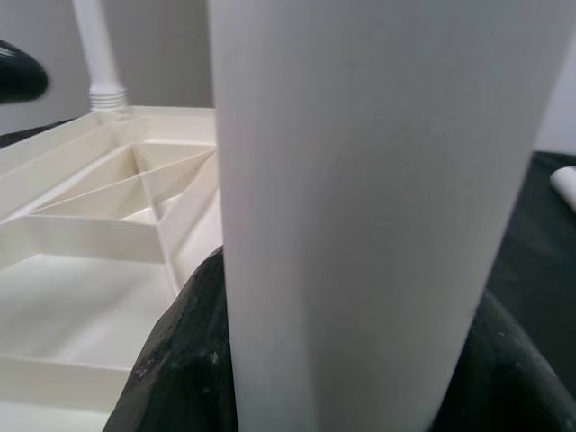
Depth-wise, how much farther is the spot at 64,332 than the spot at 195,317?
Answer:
Roughly 13.7 centimetres.
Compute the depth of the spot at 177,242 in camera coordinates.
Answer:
Roughly 27.7 centimetres.
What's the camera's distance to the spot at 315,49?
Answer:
Roughly 4.7 centimetres.
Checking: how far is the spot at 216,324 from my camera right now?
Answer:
Roughly 6.1 centimetres.
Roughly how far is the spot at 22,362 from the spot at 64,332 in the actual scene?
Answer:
Roughly 2.9 centimetres.
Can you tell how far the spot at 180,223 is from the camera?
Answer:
Roughly 29.4 centimetres.
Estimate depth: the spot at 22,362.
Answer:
Roughly 17.1 centimetres.
